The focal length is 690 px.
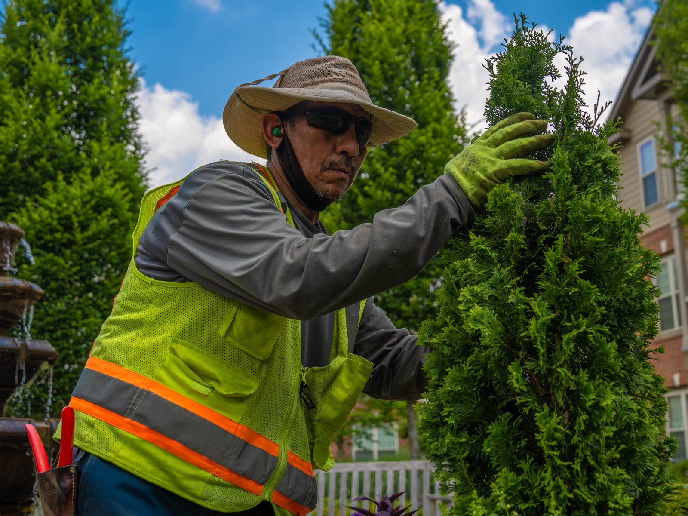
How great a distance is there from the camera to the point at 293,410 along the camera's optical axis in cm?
260

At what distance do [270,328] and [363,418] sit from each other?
1598 centimetres

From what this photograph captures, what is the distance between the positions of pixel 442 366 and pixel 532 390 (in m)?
0.35

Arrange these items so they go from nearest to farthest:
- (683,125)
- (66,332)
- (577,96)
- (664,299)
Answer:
(577,96) → (66,332) → (683,125) → (664,299)

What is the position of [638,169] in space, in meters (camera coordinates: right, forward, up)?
(8.81, 20.57, 2.64)

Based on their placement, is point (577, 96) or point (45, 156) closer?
point (577, 96)

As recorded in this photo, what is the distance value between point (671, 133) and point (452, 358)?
14.3 meters

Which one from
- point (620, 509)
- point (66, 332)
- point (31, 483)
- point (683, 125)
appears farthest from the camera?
point (683, 125)

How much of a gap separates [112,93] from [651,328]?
450 inches

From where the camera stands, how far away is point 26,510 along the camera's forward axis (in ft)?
18.8

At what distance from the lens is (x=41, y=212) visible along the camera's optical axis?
1040cm

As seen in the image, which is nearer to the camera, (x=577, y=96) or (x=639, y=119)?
(x=577, y=96)

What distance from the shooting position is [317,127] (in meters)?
2.81

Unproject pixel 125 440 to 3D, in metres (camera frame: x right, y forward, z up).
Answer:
(-0.73, 2.31, -0.61)

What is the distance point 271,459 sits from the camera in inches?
97.0

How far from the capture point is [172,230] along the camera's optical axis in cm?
240

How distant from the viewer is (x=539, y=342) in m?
1.93

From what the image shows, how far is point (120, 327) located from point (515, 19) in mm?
1804

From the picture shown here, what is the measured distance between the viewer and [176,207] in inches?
94.6

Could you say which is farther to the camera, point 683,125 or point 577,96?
point 683,125

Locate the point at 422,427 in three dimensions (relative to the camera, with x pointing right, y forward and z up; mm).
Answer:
(257, 2244, -550)

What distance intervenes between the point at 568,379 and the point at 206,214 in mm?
1234

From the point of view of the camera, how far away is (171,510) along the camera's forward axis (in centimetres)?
233
